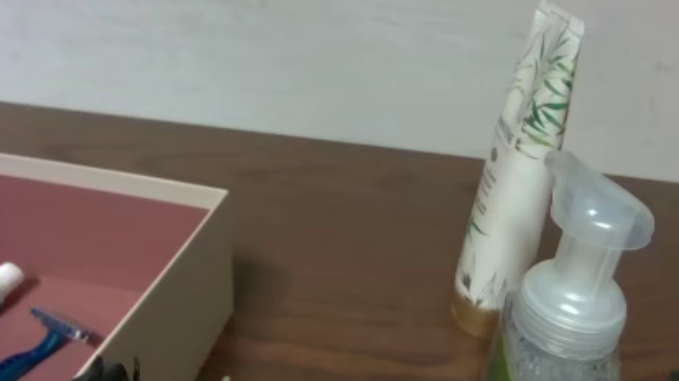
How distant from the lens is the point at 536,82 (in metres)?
0.276

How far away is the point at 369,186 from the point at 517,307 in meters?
0.333

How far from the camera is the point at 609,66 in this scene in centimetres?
53.4

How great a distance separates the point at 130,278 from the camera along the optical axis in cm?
36.3

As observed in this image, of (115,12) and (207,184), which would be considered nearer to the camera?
(207,184)

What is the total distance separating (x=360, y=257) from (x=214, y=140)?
0.253 meters

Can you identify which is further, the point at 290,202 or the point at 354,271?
the point at 290,202

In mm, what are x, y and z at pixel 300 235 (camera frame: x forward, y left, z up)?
(445, 31, -38)

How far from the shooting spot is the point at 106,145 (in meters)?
0.570

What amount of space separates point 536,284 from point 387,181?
350mm

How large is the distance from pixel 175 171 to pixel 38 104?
0.228 m

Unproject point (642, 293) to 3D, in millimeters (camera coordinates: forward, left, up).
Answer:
(397, -240, -81)

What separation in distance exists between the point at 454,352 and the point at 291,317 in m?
0.110

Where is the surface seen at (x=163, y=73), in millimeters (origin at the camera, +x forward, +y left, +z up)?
(604, 188, 126)

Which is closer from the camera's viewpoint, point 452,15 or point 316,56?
point 452,15

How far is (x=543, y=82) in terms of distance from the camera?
0.890 feet

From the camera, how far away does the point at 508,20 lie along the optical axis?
0.527 meters

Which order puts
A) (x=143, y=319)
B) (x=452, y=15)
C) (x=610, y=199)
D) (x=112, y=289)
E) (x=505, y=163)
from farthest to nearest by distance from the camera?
(x=452, y=15)
(x=112, y=289)
(x=505, y=163)
(x=143, y=319)
(x=610, y=199)

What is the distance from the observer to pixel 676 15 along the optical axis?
1.647 ft

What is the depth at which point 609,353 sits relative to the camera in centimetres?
18.0

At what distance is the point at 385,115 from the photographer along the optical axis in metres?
0.592

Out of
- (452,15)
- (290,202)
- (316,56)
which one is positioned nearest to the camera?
(290,202)

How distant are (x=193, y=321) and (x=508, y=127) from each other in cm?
20.2
